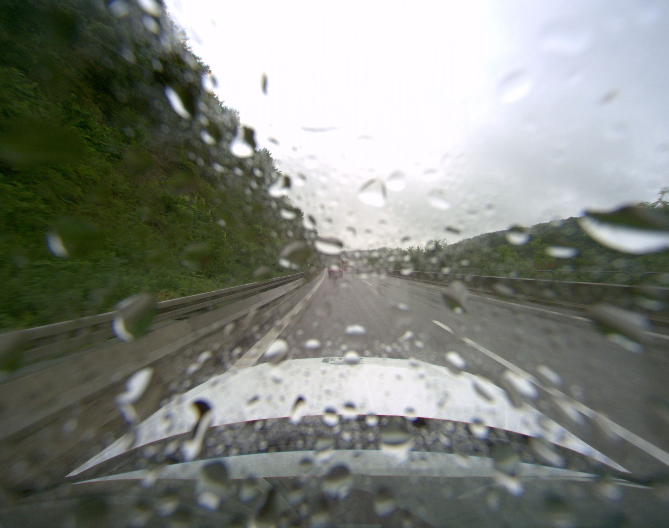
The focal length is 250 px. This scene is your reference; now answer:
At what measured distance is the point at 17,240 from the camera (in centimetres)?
474

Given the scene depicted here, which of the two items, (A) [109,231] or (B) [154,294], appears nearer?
(B) [154,294]

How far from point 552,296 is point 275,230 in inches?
1007

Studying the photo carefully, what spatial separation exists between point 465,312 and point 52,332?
912 cm

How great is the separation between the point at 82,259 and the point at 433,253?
33.7 metres

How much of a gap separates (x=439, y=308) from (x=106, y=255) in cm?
993

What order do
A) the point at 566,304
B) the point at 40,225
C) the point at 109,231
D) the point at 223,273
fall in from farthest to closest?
1. the point at 223,273
2. the point at 566,304
3. the point at 109,231
4. the point at 40,225

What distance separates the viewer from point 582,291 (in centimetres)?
839

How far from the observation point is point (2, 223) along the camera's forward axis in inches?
219

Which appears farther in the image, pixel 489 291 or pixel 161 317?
pixel 489 291

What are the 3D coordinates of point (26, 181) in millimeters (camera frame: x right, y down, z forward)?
(-8015, -2067, 6425)

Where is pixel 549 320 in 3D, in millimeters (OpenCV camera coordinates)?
(5500, 1511, 6559)

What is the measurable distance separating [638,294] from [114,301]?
12.8m

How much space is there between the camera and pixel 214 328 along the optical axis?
5.36 m

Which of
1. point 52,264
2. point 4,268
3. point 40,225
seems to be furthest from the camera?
point 40,225

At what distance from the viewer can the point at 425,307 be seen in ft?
28.7

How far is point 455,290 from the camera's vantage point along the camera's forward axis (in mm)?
14387

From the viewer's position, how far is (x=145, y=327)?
153 inches

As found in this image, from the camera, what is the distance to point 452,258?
35146 mm

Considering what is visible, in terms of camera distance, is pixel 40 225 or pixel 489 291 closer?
pixel 40 225

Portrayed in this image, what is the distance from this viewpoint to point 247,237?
2002 cm

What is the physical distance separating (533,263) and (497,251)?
6994 mm

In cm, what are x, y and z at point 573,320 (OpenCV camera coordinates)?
(617, 152, 659)
